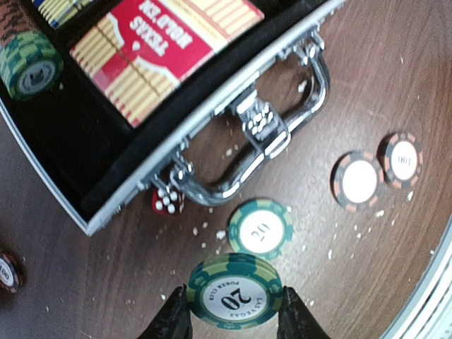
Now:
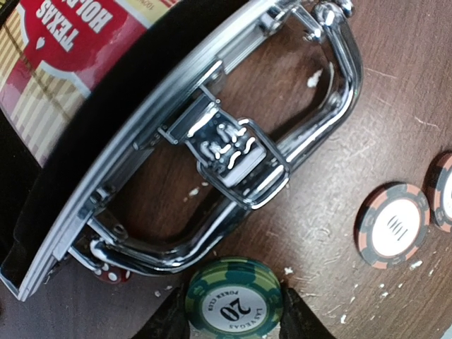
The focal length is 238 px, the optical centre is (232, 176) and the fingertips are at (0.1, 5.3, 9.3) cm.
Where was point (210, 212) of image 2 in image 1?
[239, 164]
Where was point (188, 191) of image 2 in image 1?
[225, 152]
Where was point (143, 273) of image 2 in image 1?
[199, 202]
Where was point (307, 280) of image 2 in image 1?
[302, 216]
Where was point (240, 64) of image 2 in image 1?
[260, 76]
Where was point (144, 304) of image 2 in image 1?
[183, 243]
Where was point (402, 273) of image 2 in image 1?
[369, 219]
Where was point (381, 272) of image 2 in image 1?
[353, 215]
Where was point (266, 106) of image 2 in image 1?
[274, 102]
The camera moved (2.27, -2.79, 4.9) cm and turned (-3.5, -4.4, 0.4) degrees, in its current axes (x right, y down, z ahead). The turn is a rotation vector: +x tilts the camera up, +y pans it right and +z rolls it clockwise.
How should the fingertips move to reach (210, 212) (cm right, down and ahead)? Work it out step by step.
Same point in image 1: (239, 164)
Lens distortion: small
Corrected for the turn = (239, 164) rotated by (3.5, 4.4, -0.4) degrees = (257, 149)
Shift in y = 149 − 212 = -63 px
Pixels from centre = 149 − 176 = -27 px
Depth = (focal length × move down − pixels from centre × move ahead) / shift = (238 × (-2.79) − (-27) × 4.9) / (-63) = (-664.02 − (-132.3)) / (-63) = -531.72 / (-63) = 8.4 cm
Right of the camera = (x − centre x) × depth / focal length = (210 − 232) × 8.4 / 238 = -0.8 cm
Down from the camera = (y − centre y) × depth / focal length = (212 − 176) × 8.4 / 238 = 1.3 cm
From the fingertips = (right, down, depth) − fingertips = (-0.8, 1.3, 8.4) − (0.1, 5.3, 9.3) = (-0.9, -4.0, -0.9) cm
Between the fingers? no
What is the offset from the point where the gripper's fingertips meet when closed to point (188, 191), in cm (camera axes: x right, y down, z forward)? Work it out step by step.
Same point in image 1: (225, 152)
Lens distortion: small
Corrected for the turn = (225, 152) rotated by (3.5, 4.4, -0.4) degrees = (243, 137)
Shift in x = 243 − 188 = 55 px
Pixels from centre = 243 − 232 = 11 px
Depth = (focal length × move right − pixels from centre × move ahead) / shift = (238 × 2.27 − 11 × 4.9) / 55 = (540.26 − 53.9) / 55 = 486.36 / 55 = 8.8 cm
Right of the camera = (x − centre x) × depth / focal length = (188 − 232) × 8.8 / 238 = -1.6 cm
Down from the camera = (y − centre y) × depth / focal length = (191 − 176) × 8.8 / 238 = 0.6 cm
From the fingertips = (right, down, depth) − fingertips = (-1.6, 0.6, 8.8) − (0.1, 5.3, 9.3) = (-1.7, -4.7, -0.5) cm
Between the fingers? no
